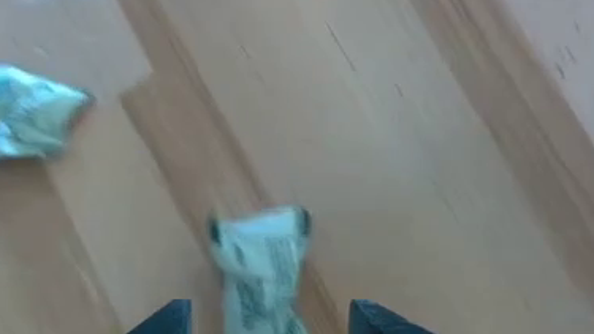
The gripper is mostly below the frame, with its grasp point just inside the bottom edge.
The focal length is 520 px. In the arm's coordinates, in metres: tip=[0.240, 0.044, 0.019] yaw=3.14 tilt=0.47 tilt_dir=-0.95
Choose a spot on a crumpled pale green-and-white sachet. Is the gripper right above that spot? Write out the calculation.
Crumpled pale green-and-white sachet: pixel (265, 326)
Going straight down, the gripper lands at: (300, 314)
Offset right in the picture: about -0.008 m
Offset up in the picture: about -0.004 m
Picture right, in the arm's axes = (cos(yaw), sin(yaw)) = (cos(3.14), sin(3.14)) = (-1.000, 0.002)
Picture up, in the arm's axes = (-sin(yaw), cos(yaw)) = (-0.002, -1.000)
Move = offset right * picture right + offset up * picture up = -0.008 * (-1.000, 0.002) + (-0.004) * (-0.002, -1.000) = (0.008, 0.004) m
Target = tip + move = (0.240, 0.044) + (0.008, 0.004) = (0.248, 0.048) m
Length of the move = sqrt(0.008^2 + 0.004^2) = 0.009 m
Lined up (within 0.02 m)? 0.009 < 0.02, so yes
